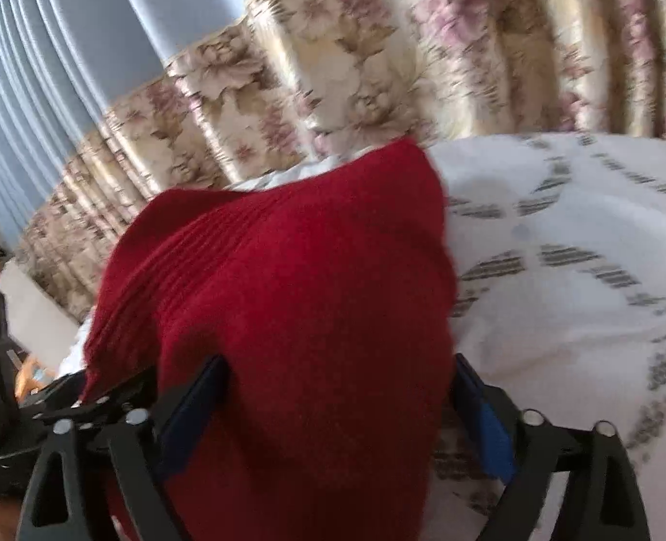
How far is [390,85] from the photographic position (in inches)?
16.04

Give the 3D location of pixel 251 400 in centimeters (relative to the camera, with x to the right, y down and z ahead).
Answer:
(-3.0, 4.7, 9.8)

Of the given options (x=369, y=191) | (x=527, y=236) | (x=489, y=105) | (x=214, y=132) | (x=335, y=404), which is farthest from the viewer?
(x=214, y=132)

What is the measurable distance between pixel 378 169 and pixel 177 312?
132 mm

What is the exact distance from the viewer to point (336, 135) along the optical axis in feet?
1.36

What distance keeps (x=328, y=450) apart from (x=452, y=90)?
418 mm

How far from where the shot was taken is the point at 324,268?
0.11 m

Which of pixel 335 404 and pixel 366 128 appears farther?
pixel 366 128

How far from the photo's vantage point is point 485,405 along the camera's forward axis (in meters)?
0.08

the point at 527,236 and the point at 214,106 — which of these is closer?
the point at 527,236

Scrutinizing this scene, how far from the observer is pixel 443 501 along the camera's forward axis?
3.60 inches

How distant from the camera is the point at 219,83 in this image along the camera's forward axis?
0.44m

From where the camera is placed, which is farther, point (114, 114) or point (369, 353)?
point (114, 114)

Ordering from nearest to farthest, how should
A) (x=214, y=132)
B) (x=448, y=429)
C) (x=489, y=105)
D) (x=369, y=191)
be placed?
1. (x=448, y=429)
2. (x=369, y=191)
3. (x=489, y=105)
4. (x=214, y=132)

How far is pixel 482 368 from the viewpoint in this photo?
124mm

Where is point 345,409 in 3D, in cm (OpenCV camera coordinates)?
(0.4, 4.4, 8.7)

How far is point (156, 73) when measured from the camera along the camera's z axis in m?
0.44

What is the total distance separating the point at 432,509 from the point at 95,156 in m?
0.90

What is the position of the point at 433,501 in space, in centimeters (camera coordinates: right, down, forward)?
(4.3, 9.8, 9.3)

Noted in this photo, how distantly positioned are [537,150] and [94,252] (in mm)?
1524

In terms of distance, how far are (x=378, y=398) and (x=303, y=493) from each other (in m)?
0.04

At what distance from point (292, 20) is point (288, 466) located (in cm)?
44.9

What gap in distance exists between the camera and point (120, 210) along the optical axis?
2.351 feet
